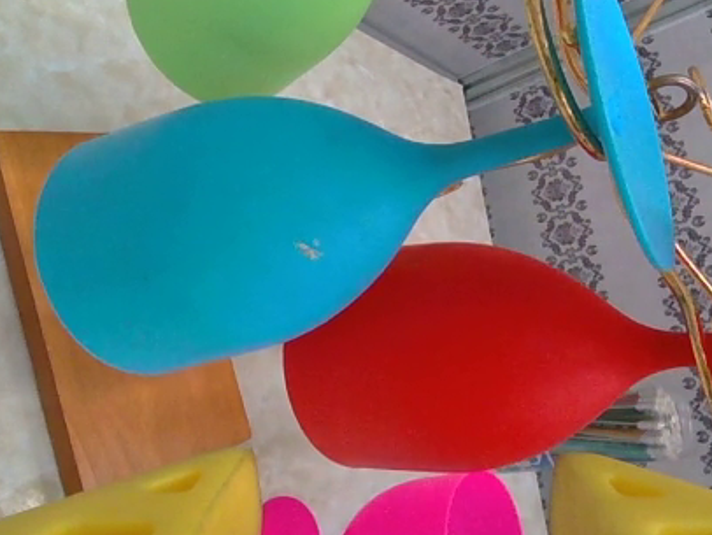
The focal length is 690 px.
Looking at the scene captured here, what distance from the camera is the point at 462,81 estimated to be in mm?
956

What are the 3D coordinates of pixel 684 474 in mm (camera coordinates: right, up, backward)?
(373, -234, -767)

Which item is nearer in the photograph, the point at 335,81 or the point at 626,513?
the point at 626,513

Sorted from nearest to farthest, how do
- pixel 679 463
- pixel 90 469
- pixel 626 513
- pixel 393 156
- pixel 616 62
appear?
pixel 626 513 → pixel 616 62 → pixel 393 156 → pixel 90 469 → pixel 679 463

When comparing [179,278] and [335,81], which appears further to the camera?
[335,81]

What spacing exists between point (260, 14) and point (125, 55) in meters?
0.27

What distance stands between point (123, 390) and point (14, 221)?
11.0 cm

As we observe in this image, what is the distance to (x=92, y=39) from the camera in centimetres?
46.7

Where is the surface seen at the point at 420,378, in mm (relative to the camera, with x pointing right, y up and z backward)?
(20, -34, -217)

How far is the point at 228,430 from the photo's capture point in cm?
45.2

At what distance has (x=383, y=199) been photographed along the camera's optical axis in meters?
0.18

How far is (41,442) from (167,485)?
1.117 feet

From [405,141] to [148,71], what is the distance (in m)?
0.36

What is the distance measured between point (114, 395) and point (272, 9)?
0.799 ft

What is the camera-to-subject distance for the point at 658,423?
24.51 inches

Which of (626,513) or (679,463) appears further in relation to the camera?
(679,463)

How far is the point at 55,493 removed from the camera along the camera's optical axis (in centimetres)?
38.2

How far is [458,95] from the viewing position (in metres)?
0.90

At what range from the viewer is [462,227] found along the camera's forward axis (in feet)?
2.67

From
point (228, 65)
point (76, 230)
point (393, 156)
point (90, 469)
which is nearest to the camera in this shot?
point (393, 156)

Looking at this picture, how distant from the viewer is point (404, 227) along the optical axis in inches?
7.49

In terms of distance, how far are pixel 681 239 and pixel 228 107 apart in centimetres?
72.0

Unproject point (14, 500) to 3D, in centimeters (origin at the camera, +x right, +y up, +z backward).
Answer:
(-17.3, -11.8, -36.6)
